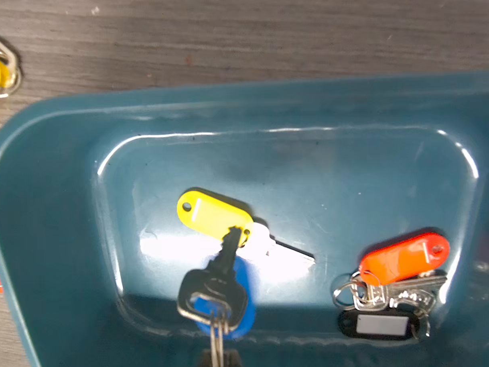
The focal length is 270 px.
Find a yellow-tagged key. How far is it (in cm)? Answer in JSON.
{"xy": [205, 213], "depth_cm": 15.8}
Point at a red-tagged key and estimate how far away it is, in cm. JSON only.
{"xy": [408, 259], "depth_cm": 15.6}
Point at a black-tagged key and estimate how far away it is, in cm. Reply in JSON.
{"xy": [392, 324], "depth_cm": 17.0}
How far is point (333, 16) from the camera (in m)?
0.13
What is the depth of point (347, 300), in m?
0.17
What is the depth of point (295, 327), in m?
0.18
